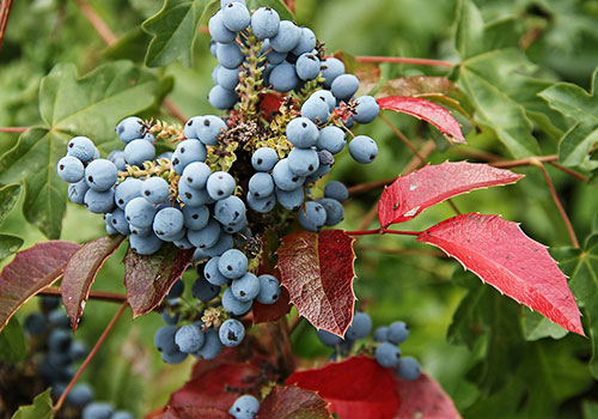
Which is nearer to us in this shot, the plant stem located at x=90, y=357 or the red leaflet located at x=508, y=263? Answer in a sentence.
The closer one is the red leaflet.
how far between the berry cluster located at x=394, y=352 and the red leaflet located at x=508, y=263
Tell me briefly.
Roughly 6.6 centimeters.
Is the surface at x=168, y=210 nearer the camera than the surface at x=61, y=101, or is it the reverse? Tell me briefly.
The surface at x=168, y=210.
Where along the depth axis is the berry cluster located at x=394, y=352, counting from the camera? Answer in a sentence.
It's about 30.4 centimeters away.
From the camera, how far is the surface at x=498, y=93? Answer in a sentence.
It's roughly 34.9 centimeters from the lens.
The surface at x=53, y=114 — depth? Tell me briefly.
Roughly 32.9 centimeters from the viewpoint.
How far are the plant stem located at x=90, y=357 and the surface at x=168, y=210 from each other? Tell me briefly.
About 7.4 centimeters, straight-line.
